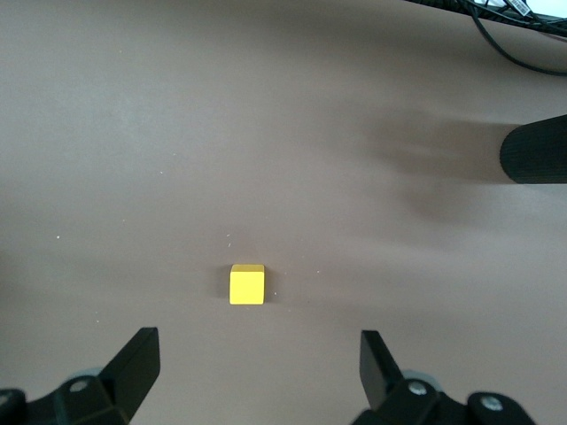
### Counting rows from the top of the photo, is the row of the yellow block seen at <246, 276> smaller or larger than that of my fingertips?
smaller

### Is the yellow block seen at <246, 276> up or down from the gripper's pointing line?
down

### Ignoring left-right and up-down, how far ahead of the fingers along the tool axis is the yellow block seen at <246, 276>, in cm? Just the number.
32.9

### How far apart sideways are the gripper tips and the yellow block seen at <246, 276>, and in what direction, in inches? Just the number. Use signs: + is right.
-1.7

